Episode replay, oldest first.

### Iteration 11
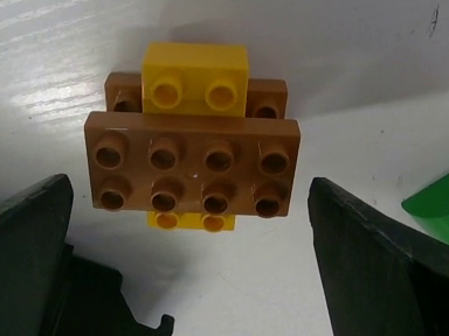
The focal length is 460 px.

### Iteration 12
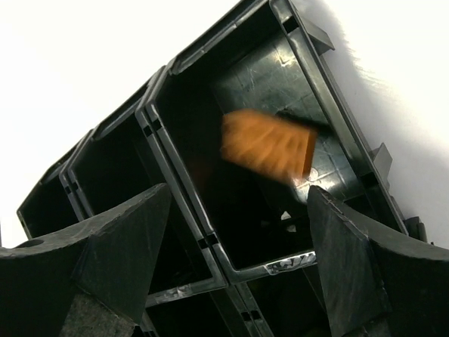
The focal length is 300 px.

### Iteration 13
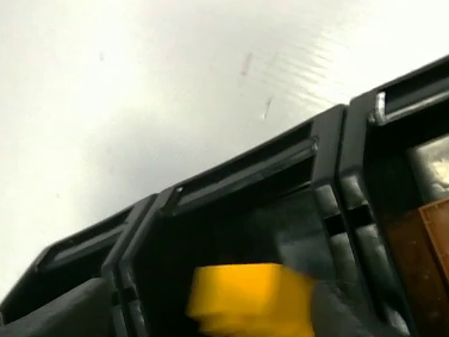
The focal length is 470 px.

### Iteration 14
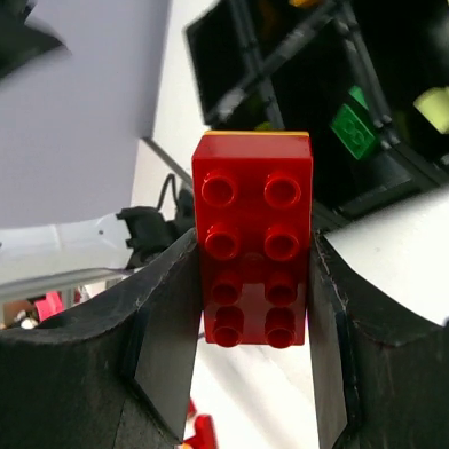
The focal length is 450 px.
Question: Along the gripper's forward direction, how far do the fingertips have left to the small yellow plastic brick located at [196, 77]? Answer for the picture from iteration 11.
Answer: roughly 1.6 cm

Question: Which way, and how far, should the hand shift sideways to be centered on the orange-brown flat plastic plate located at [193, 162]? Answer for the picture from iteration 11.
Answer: right 0.2 cm

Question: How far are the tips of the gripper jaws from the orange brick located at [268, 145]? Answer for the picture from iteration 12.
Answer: roughly 7.7 cm

